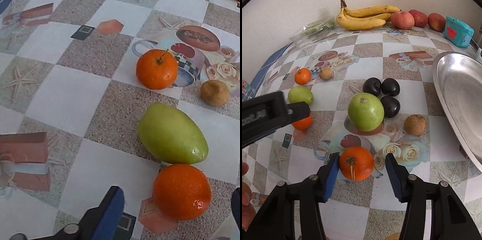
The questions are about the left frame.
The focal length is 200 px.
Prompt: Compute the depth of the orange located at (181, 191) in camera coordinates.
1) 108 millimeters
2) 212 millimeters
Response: 1)

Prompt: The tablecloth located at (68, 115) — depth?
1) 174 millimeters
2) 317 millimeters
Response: 1)

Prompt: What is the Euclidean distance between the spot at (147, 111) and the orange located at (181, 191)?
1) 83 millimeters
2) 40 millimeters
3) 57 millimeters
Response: 3)

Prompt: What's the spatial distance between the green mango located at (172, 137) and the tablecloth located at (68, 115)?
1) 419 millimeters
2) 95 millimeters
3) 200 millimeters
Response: 2)

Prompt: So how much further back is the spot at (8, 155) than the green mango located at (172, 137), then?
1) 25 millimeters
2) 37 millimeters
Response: 2)

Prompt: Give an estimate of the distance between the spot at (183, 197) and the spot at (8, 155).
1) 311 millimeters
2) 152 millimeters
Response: 2)

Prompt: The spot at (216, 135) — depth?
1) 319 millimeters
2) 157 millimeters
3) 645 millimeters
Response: 2)

